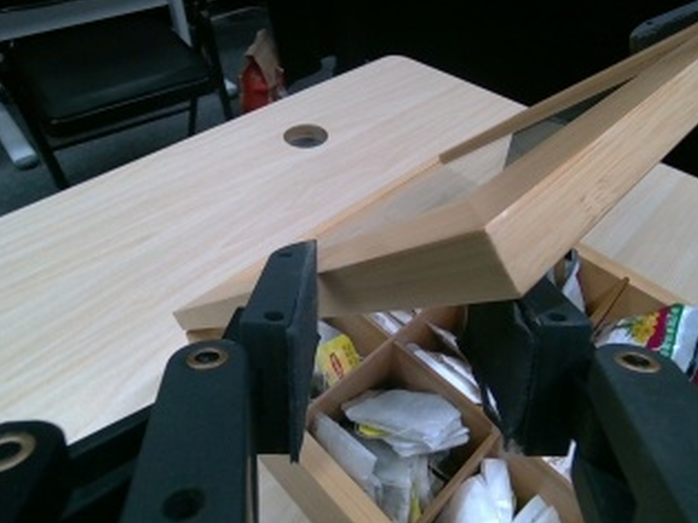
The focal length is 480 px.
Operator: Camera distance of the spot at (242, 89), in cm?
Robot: Depth: 161.4 cm.
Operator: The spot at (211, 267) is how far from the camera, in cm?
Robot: 39.6 cm or so.
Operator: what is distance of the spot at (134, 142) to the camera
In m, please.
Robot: It's roughly 1.631 m from the lens.
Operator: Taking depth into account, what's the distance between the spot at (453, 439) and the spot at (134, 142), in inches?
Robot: Straight line: 66.0 in.
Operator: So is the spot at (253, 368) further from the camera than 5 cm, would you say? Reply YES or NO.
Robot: YES
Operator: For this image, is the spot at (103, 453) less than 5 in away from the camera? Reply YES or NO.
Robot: YES
